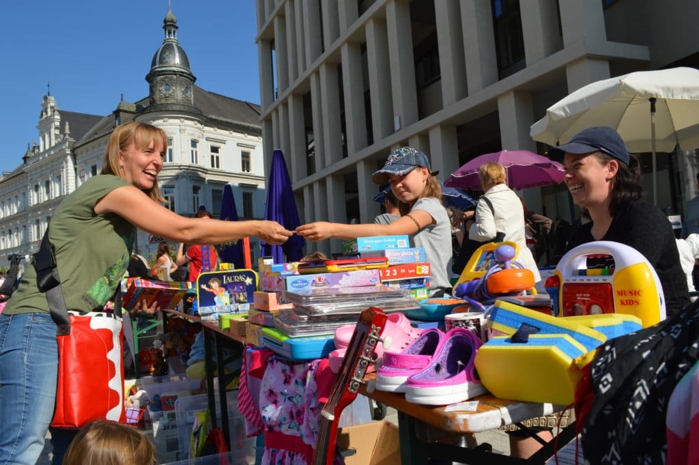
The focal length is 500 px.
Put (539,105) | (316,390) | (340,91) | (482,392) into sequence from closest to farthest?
1. (482,392)
2. (316,390)
3. (539,105)
4. (340,91)

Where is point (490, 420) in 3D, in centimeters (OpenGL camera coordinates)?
(29, -38, -102)

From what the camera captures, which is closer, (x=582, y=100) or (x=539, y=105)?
(x=582, y=100)

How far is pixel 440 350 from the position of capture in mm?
1270

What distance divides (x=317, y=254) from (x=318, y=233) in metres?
2.45

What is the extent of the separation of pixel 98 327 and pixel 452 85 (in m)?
10.7

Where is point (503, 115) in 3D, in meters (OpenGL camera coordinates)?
(3.05, 2.32, -9.97)

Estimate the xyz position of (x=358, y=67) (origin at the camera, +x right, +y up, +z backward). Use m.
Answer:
(0.30, 5.32, -16.23)

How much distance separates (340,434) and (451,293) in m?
0.86

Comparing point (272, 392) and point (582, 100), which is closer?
point (272, 392)

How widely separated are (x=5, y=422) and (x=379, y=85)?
13775 millimetres

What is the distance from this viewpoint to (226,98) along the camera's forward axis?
43375 mm

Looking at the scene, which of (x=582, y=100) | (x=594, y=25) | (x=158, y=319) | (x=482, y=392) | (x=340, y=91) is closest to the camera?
(x=482, y=392)

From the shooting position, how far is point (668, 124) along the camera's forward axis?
578 centimetres

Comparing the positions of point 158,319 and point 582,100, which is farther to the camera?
point 158,319

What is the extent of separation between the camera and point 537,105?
444 inches

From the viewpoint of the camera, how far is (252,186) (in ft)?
133

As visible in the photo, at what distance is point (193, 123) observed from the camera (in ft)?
119

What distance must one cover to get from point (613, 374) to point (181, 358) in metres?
5.52

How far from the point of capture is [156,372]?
5.74 m

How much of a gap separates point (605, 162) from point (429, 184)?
115cm

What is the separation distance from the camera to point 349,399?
4.60 feet

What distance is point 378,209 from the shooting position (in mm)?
14945
